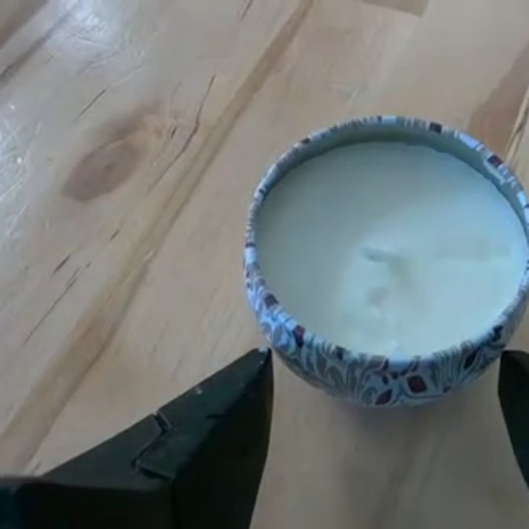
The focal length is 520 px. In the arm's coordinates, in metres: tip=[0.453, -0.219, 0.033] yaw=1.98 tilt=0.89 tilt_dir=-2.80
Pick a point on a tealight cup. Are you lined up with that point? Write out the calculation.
Tealight cup: at (393, 253)
Going straight down, the gripper lands at: (385, 380)
Offset right in the picture ~ 0.002 m
Offset up in the picture ~ 0.024 m
Picture right, in the arm's axes = (cos(yaw), sin(yaw)) = (cos(1.98), sin(1.98)) = (-0.398, 0.917)
Picture up, in the arm's axes = (-sin(yaw), cos(yaw)) = (-0.917, -0.398)
Move = offset right * picture right + offset up * picture up = 0.002 * (-0.398, 0.917) + 0.024 * (-0.917, -0.398) = (-0.023, -0.008) m
New position = tip + move = (0.453, -0.219) + (-0.023, -0.008) = (0.430, -0.227) m
Distance to move = sqrt((-0.023)**2 + (-0.008)**2) = 0.024 m
Lined up (within 0.02 m)? 0.024 >= 0.02, so no
